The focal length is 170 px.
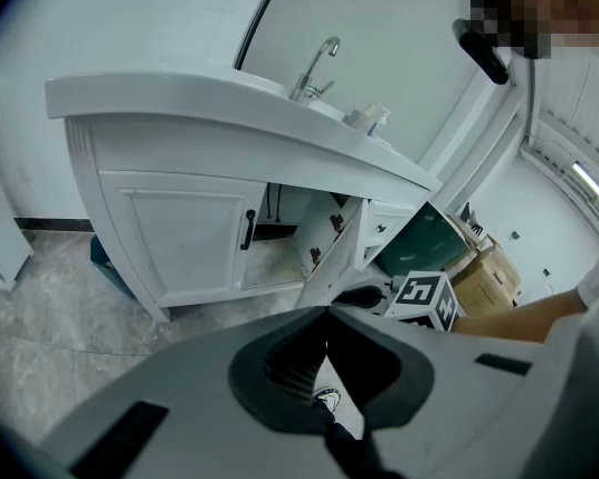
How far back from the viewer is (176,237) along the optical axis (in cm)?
31.8

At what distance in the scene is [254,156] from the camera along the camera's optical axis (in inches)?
9.76

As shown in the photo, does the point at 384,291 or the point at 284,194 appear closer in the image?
the point at 384,291

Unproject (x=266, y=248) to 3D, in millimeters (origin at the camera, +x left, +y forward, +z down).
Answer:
(148, 760, 41)

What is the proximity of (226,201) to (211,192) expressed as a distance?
3.3 cm

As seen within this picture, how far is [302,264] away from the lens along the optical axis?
0.771 m

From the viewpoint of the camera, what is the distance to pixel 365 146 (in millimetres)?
271

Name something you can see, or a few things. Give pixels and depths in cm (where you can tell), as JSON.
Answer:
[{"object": "faucet", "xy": [302, 84], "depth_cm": 46.9}, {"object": "sink", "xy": [220, 109], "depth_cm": 15.9}, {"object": "open door", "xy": [331, 261]}]

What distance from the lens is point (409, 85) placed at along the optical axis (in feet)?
2.217

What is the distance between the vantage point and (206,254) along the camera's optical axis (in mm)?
388

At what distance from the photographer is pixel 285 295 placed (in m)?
0.867

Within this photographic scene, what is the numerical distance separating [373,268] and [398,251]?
26.6 centimetres

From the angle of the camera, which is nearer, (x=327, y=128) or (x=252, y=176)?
(x=327, y=128)

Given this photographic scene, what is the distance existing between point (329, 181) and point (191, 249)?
1.119 ft

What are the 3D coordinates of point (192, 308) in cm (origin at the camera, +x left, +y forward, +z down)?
(46.7, 66.8, 30.3)

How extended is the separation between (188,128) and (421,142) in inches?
65.06

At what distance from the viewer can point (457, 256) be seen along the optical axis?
2.523 feet

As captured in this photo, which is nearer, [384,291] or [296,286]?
[384,291]
